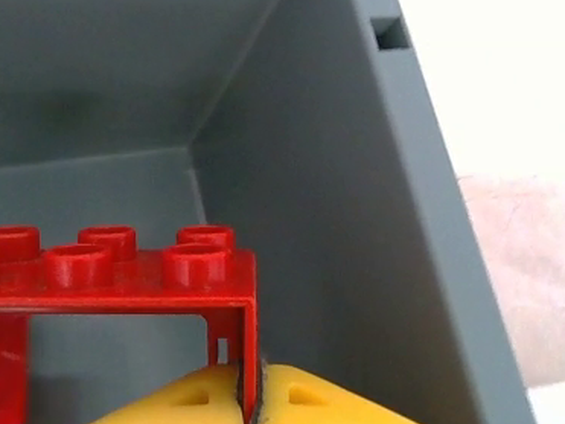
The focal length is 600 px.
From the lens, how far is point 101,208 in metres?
0.190

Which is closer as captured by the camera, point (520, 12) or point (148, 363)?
point (148, 363)

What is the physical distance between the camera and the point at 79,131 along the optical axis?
0.565 feet

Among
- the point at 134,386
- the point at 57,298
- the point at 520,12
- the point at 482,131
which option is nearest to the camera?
the point at 57,298

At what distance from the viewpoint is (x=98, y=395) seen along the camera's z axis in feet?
0.573

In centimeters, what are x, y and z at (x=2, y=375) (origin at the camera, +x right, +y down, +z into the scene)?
(-6.1, 3.6, 12.9)

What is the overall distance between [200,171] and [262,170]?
2.00 inches

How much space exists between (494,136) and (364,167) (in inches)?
6.74

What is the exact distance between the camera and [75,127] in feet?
0.551

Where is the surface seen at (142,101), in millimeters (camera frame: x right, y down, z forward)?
(-39, -30, 161)

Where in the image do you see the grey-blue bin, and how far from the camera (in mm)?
(370,203), 113 mm

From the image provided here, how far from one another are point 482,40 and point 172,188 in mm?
166

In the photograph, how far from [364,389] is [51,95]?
0.336 ft

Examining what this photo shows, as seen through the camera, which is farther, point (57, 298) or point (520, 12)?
point (520, 12)

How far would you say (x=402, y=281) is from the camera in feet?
0.355

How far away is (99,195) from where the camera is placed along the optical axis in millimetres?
191

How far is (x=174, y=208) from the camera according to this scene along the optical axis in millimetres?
199

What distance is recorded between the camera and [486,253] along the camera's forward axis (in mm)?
245

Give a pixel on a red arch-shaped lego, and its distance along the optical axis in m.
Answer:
(19,293), 0.076 m
